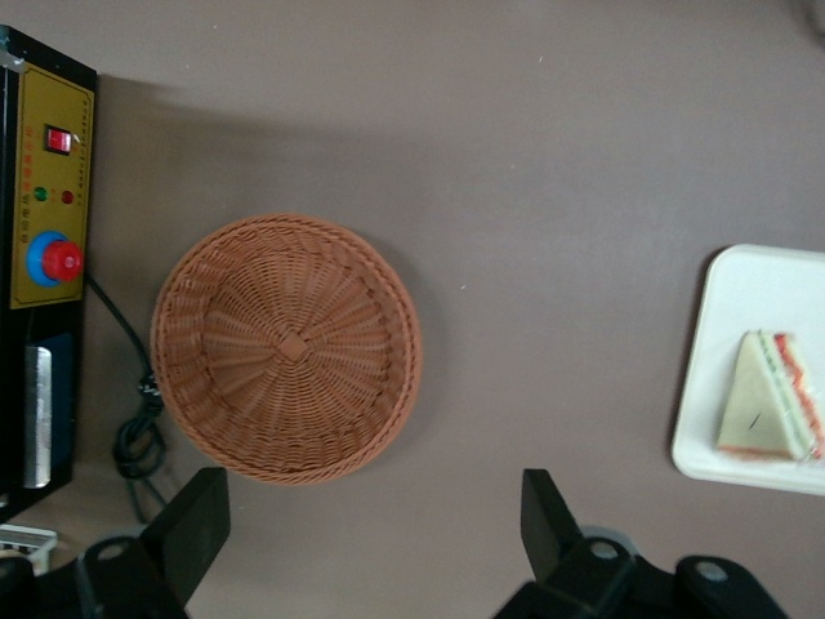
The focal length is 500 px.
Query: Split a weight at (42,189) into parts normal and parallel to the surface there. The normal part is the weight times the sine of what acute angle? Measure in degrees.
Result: 3
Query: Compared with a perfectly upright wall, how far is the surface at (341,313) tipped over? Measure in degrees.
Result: 89
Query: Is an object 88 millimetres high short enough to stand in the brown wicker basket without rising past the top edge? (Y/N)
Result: N
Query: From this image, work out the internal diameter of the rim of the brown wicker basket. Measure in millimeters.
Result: 273
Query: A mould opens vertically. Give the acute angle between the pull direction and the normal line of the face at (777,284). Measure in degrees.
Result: 1
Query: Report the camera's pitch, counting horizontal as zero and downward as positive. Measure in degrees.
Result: 82
